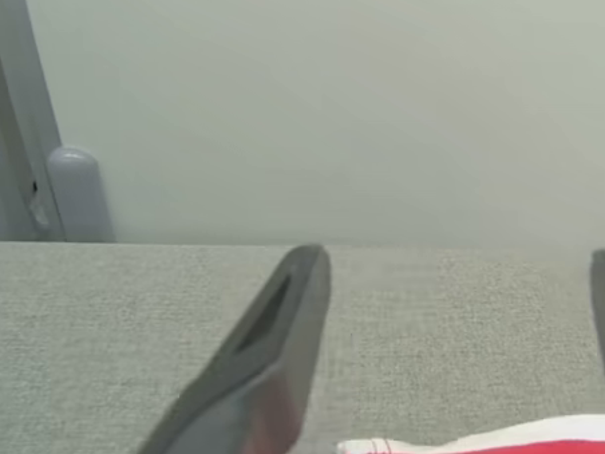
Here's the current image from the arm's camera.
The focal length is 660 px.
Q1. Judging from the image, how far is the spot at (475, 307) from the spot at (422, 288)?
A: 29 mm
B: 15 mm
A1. A

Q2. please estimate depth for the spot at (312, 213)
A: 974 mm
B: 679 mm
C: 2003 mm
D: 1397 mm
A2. B

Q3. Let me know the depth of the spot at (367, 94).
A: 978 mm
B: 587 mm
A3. B

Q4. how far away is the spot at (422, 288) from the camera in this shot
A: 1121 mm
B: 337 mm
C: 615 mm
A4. B

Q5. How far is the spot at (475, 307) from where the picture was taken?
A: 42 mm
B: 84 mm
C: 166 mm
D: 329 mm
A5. D

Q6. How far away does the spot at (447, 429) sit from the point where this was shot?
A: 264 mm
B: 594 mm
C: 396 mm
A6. A

